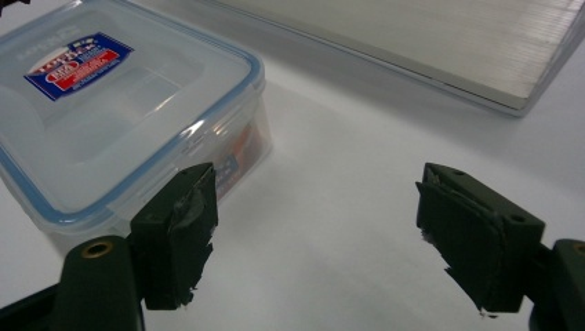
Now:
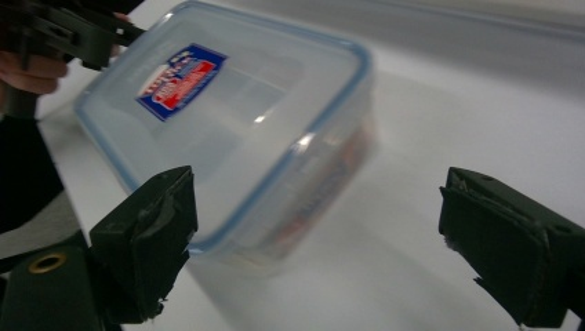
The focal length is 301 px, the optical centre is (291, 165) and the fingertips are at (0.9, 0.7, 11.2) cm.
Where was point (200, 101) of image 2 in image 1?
[97, 87]
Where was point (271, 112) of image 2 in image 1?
[165, 103]
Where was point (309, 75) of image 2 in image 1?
[203, 72]
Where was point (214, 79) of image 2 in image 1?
[115, 67]
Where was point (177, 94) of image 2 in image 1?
[73, 76]
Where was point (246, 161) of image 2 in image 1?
[135, 144]
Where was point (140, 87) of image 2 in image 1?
[31, 65]
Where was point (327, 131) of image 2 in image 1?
[213, 121]
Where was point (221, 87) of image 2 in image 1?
[120, 77]
